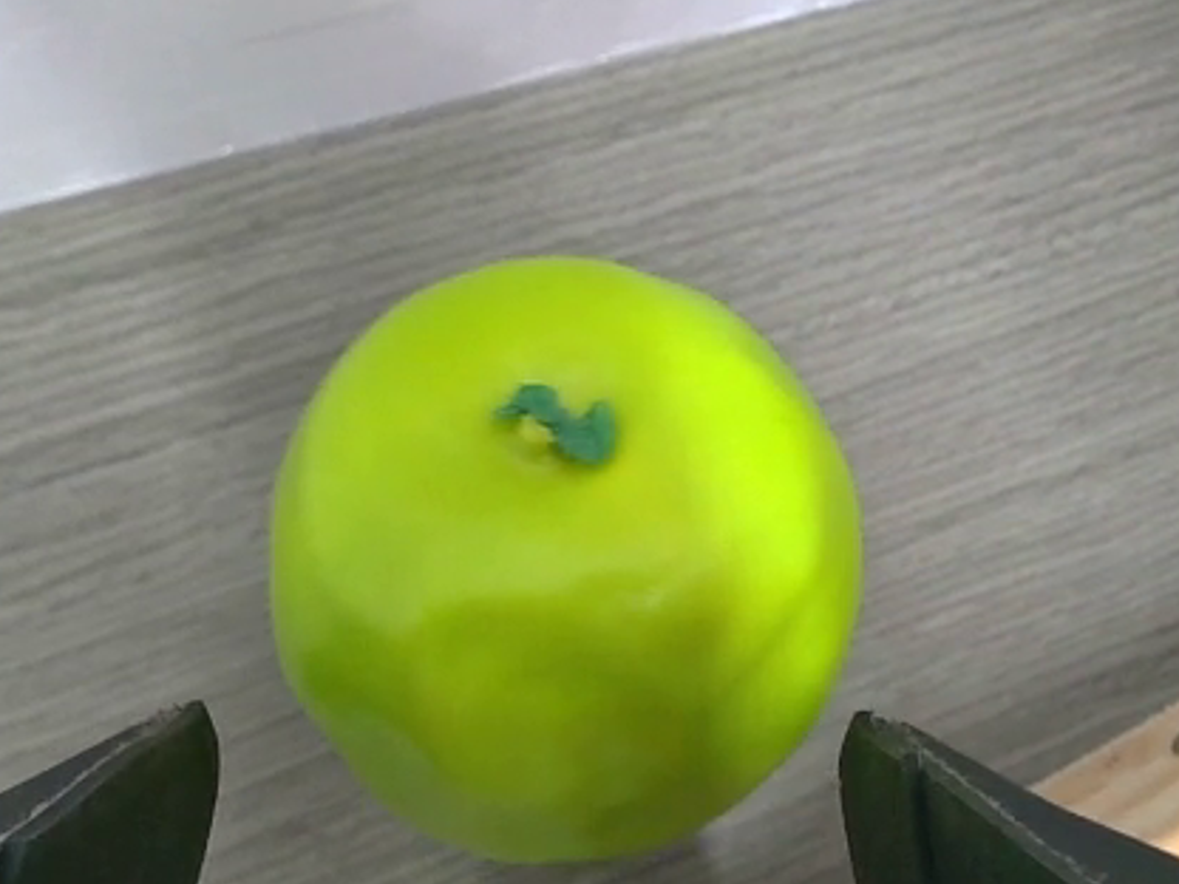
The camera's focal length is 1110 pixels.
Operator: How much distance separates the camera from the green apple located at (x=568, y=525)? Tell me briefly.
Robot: The depth of the green apple located at (x=568, y=525) is 5.2 inches.
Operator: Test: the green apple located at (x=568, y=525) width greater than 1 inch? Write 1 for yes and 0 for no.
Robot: 1
